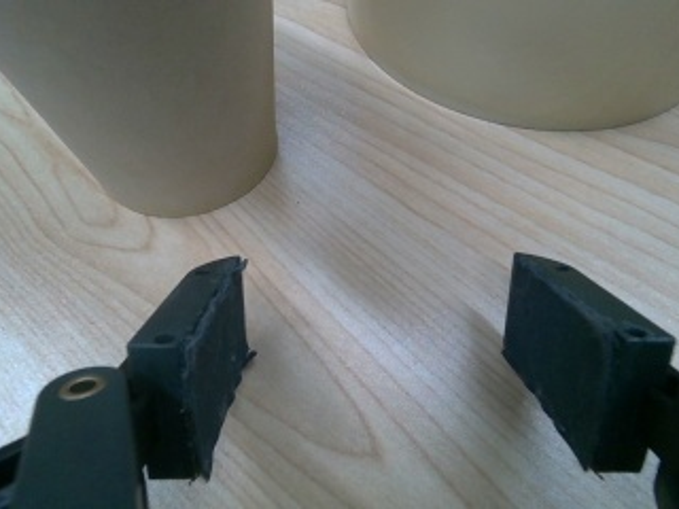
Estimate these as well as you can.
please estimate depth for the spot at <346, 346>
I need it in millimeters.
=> 107
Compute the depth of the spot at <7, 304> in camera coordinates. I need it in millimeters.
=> 112
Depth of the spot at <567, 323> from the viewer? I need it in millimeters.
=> 73
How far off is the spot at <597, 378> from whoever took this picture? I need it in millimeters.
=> 66
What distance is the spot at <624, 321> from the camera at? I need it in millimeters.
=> 66
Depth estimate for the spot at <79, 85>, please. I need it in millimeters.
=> 84
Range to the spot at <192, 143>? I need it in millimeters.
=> 104
